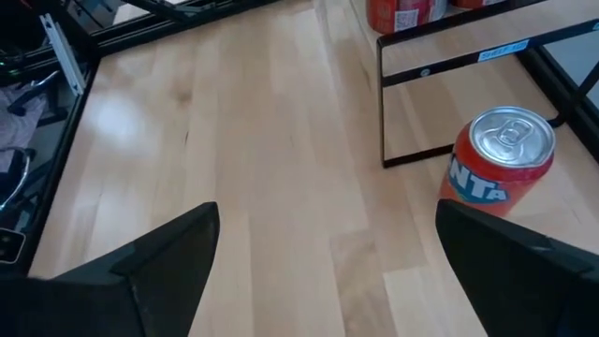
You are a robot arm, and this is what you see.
> Does the can located at x=502, y=155 lie on the left-hand or right-hand side of the gripper? Use a full sentence.
Horizontally, the can located at x=502, y=155 is offset from the gripper to the right.
